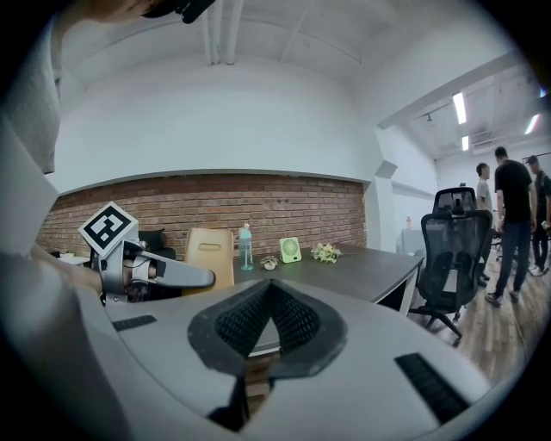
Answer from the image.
nearer to lens (the spot at x=249, y=235 / the spot at x=340, y=170) - The spot at x=249, y=235
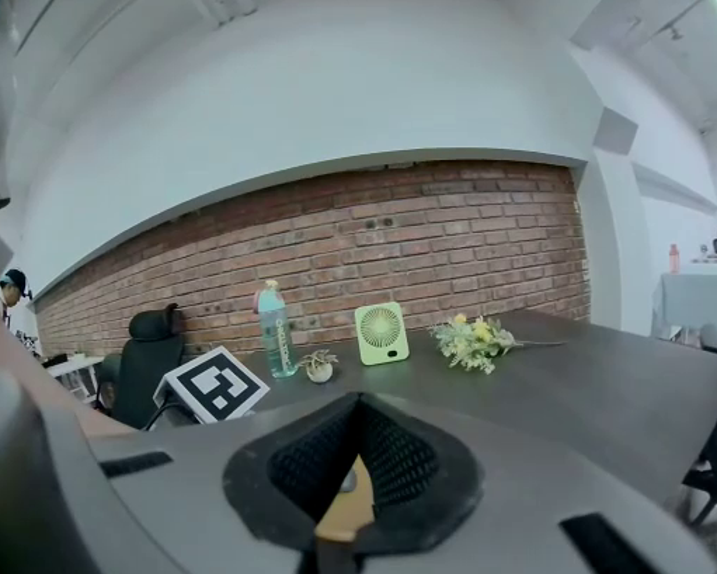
nearer to lens (the spot at x=386, y=263 / the spot at x=515, y=425) - The spot at x=515, y=425
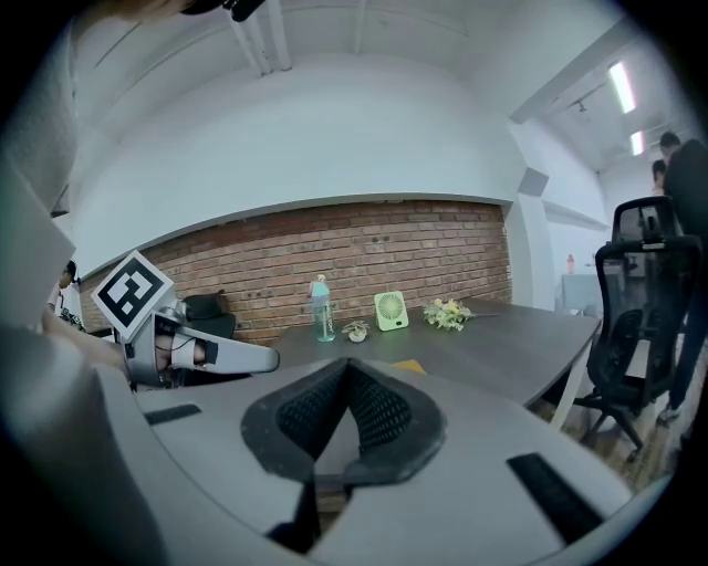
nearer to lens (the spot at x=434, y=239 / the spot at x=324, y=281) - The spot at x=324, y=281
